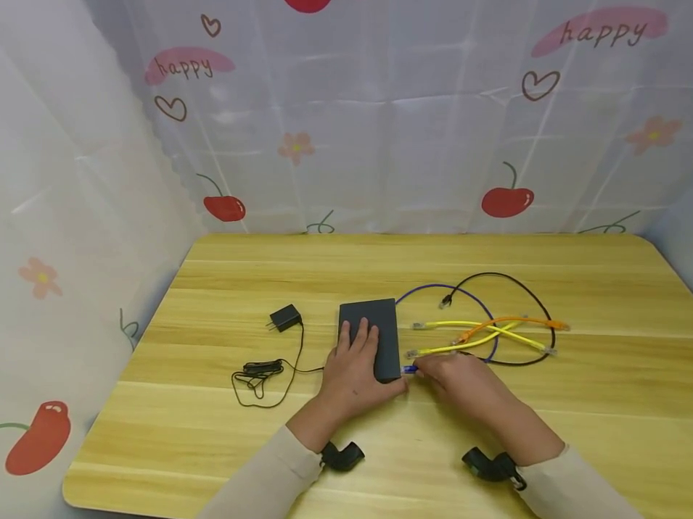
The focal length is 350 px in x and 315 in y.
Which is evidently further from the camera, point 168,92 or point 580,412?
point 168,92

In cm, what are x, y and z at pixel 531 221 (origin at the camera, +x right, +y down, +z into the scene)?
(38.8, -8.8, 75.2)

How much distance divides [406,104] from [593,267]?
0.494 metres

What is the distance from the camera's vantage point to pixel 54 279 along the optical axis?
0.473 m

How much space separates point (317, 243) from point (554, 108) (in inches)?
20.16

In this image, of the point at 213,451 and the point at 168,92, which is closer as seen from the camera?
the point at 213,451

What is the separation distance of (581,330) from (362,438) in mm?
414

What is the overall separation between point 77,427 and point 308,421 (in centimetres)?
36.3

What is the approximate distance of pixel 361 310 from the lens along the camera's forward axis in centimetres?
61.7

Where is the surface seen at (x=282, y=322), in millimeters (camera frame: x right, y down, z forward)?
(-120, 131, 637)

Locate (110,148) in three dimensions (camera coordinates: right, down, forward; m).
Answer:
(-0.396, -0.207, 0.560)

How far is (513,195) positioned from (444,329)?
336 millimetres

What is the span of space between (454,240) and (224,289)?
51.0 cm

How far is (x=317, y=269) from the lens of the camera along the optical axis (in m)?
0.738

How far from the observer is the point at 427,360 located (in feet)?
1.629

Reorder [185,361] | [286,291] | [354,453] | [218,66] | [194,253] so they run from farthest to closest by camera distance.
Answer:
[194,253] → [286,291] → [185,361] → [218,66] → [354,453]

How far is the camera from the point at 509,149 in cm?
63.4

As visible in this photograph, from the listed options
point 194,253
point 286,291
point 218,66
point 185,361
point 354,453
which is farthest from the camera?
point 194,253

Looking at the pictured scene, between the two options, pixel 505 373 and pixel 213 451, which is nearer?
pixel 213 451

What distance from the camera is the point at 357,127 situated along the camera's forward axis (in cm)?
61.8

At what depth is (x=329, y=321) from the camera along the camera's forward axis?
0.642 m

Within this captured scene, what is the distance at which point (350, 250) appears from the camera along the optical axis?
2.551 feet

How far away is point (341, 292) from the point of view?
2.274ft
